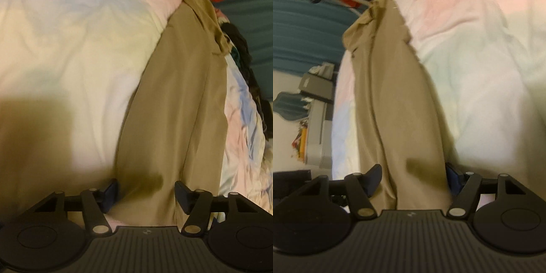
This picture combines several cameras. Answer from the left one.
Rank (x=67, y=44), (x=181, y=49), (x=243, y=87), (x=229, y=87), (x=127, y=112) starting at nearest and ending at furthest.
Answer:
(x=67, y=44), (x=127, y=112), (x=181, y=49), (x=229, y=87), (x=243, y=87)

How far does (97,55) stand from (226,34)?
1.331 meters

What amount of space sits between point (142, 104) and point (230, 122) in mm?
360

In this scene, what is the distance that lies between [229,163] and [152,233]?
39.8 cm

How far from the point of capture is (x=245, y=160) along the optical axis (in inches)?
19.33

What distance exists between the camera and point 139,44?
0.619ft

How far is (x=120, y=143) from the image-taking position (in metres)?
0.171

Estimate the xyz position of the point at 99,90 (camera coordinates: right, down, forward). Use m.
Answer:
(-0.039, -0.048, 0.155)

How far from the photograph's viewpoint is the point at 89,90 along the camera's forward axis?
148mm

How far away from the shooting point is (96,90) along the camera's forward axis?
0.152 m

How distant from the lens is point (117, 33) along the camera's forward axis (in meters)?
0.166

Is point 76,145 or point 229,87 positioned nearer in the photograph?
point 76,145

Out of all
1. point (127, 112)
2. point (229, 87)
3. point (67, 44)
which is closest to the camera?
point (67, 44)

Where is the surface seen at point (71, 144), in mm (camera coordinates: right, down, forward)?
(-61, 6, 136)

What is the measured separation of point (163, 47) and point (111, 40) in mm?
88

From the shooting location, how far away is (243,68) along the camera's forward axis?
1080 mm

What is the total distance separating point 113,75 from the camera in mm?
164

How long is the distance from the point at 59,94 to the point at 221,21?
1431 millimetres

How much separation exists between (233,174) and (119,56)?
1.358 feet

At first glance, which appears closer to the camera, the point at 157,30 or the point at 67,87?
the point at 67,87

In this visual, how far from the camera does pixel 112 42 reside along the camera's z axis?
0.532 ft

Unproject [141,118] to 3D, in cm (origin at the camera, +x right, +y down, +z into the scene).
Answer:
(0.5, -2.0, 17.5)

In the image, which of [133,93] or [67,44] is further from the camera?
[133,93]
